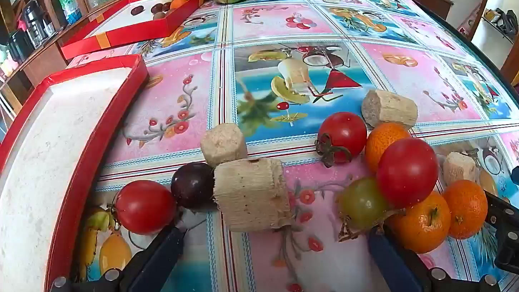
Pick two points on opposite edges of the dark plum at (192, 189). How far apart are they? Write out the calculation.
Physical size: about 2.5 cm
Edges: (191, 162), (194, 211)
Apparent size = sqrt((194 - 191)^2 + (211 - 162)^2) = 49 px
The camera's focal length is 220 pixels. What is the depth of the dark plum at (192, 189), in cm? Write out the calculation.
Depth = focal length * physical size / apparent size = 220 * 2.5 / 49 = 11.2 cm
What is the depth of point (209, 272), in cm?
10.2
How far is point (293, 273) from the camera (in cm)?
10.2
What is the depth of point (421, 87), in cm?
18.5
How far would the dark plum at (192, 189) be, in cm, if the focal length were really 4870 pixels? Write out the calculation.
Depth = focal length * physical size / apparent size = 4870 * 2.5 / 49 = 248.5 cm
